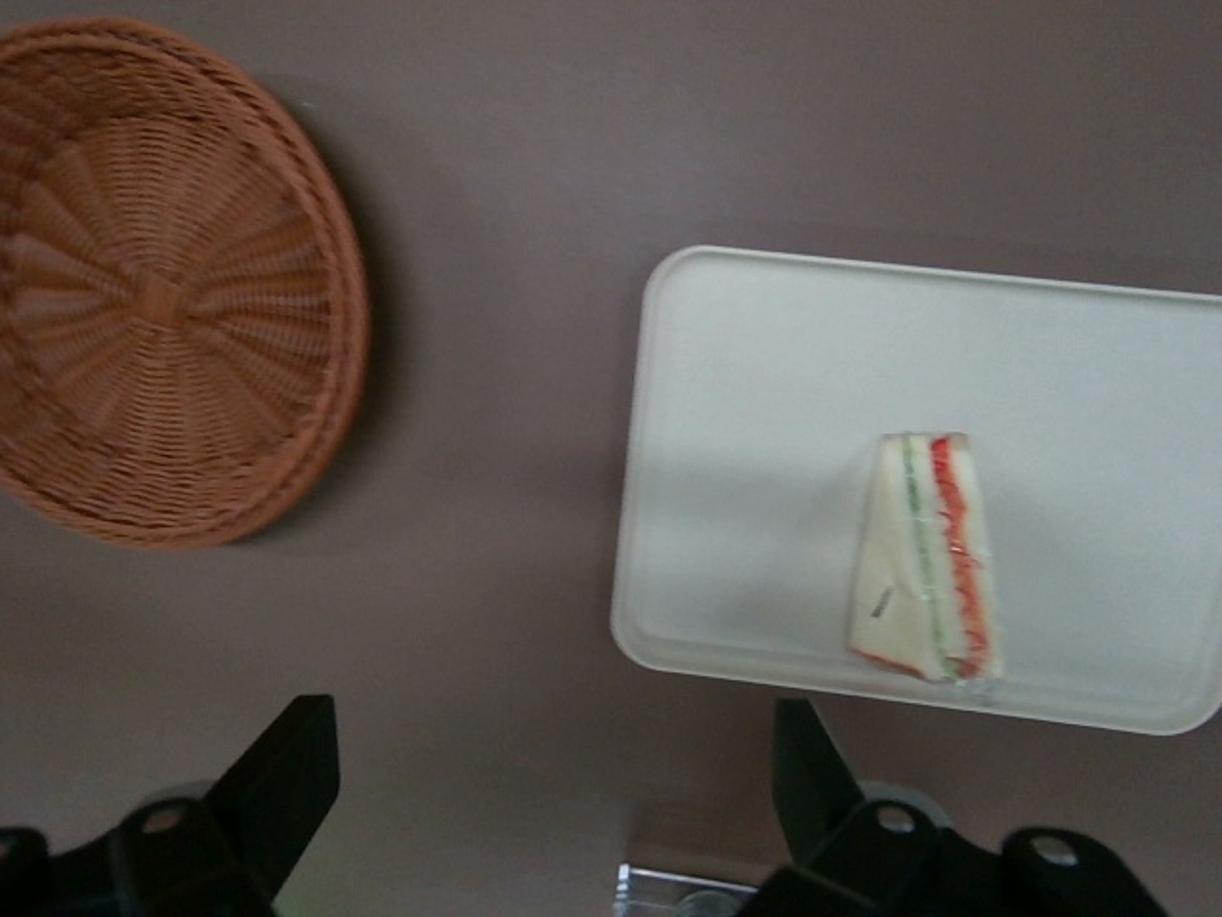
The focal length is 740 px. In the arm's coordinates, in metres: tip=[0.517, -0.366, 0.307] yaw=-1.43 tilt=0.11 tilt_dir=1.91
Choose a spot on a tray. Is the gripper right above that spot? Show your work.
Tray: at (764, 442)
Going straight down, the gripper lands at: (645, 461)
Offset right in the picture ≈ 0.072 m
Offset up in the picture ≈ 0.012 m
Picture right, in the arm's axes = (cos(yaw), sin(yaw)) = (cos(-1.43), sin(-1.43)) = (0.140, -0.990)
Picture up, in the arm's axes = (-sin(yaw), cos(yaw)) = (0.990, 0.140)
Move = offset right * picture right + offset up * picture up = 0.072 * (0.140, -0.990) + 0.012 * (0.990, 0.140) = (0.022, -0.070) m
Target = tip + move = (0.517, -0.366) + (0.022, -0.070) = (0.539, -0.436) m
Length of the move = sqrt(0.022^2 + (-0.070)^2) = 0.073 m
Lined up (within 0.02 m)? 0.073 >= 0.02, so no
